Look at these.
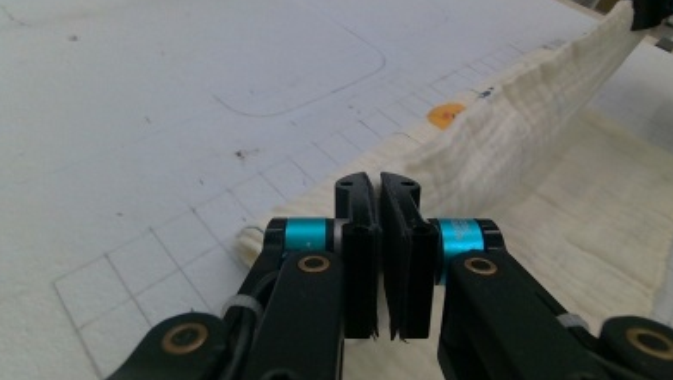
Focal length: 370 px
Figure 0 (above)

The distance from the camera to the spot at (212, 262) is 6.3in.
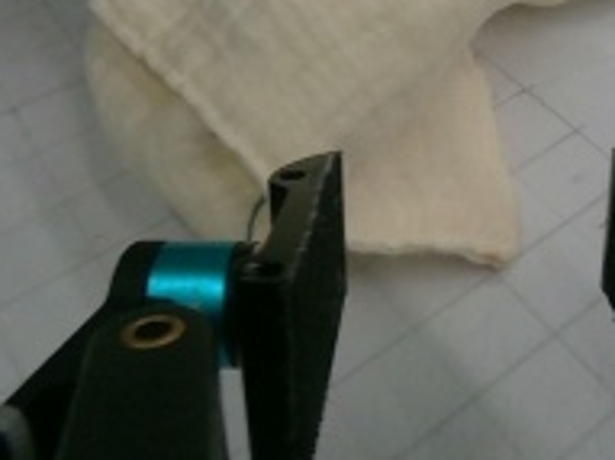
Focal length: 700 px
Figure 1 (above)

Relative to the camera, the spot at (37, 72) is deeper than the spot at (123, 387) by 5.6in.
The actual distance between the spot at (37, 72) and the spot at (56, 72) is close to 0.2in.
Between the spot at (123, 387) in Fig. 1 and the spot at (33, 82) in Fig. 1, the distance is 6.4in.
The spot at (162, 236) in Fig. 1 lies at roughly 6.7in from the camera.
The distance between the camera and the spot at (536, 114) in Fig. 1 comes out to 7.2in.
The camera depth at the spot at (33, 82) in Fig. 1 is 8.1in.
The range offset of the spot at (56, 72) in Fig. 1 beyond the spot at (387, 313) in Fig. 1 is 2.1in.
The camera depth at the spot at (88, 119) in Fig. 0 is 7.9in.
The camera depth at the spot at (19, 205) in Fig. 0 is 6.4in.
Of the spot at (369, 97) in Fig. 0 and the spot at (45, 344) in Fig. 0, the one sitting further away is the spot at (369, 97) in Fig. 0.
